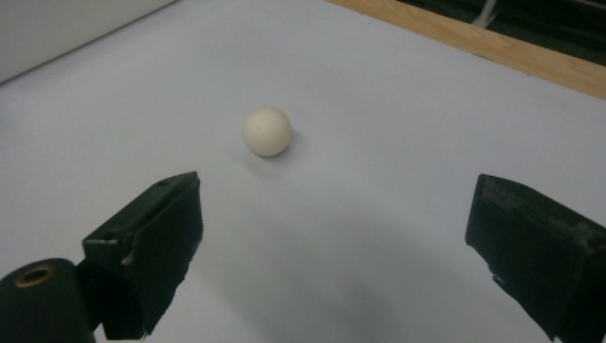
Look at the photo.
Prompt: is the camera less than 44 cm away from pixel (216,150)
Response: Yes.

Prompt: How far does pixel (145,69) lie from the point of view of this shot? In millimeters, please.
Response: 334 mm or so.

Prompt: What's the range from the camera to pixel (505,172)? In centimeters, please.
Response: Roughly 25.1 cm from the viewpoint.

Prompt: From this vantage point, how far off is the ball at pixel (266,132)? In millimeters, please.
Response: Close to 234 mm.

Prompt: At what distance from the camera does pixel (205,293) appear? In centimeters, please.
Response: Somewhere near 19.9 cm.

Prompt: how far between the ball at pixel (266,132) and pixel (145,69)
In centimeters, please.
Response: Just about 19.2 cm.

